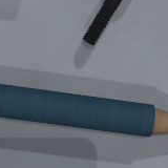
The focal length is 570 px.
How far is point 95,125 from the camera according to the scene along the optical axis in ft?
0.776

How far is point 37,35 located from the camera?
0.235 meters

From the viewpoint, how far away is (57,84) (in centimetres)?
24.4

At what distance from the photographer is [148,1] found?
0.763 ft

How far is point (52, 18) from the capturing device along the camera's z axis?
0.233 meters

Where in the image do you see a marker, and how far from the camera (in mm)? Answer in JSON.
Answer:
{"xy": [44, 106], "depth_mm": 232}

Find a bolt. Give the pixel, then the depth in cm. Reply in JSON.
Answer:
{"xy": [112, 2], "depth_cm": 22.3}
